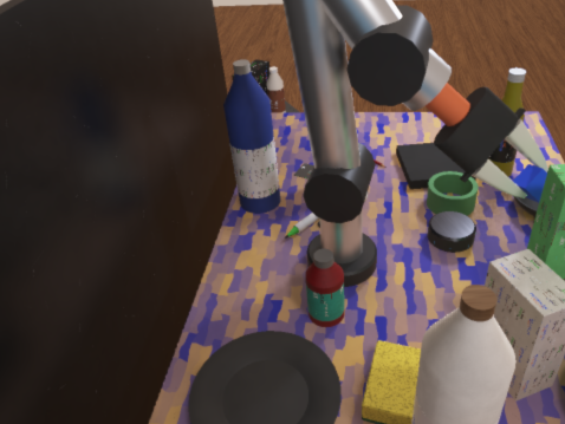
The scene depth at the can at (452,232) is 36.9 inches.
Ranking the spot at pixel (229,289) and the spot at pixel (287,410) by depth, the farther comes out as the spot at pixel (229,289).
From the look of it, the plate at (265,399) is 29.2 inches from the camera.
The direct distance between the spot at pixel (229,289) and the plate at (265,399) works out to 9.1 inches.
Measured from the camera, the spot at pixel (323,410) is 28.1 inches away.
Measured from the camera, the spot at pixel (471,312) is 17.9 inches away.
